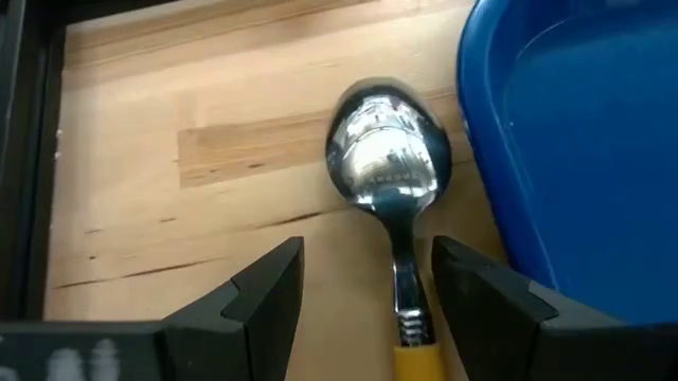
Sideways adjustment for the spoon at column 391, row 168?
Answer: 0.2 in right, more or less.
